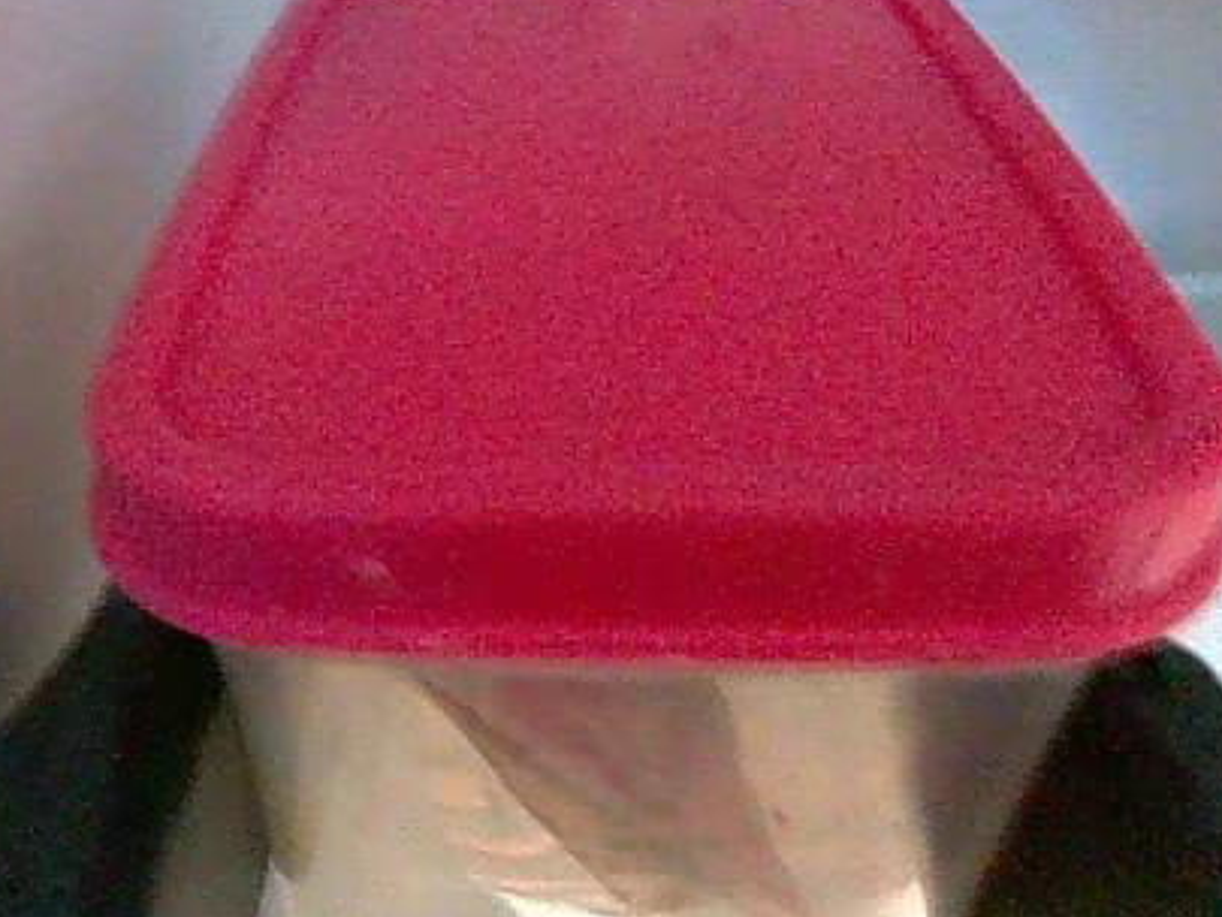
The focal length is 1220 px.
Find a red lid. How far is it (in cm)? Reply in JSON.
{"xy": [617, 300], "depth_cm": 7.1}
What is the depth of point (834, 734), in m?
0.070
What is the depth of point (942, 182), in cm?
8.0
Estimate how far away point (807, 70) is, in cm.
9.4
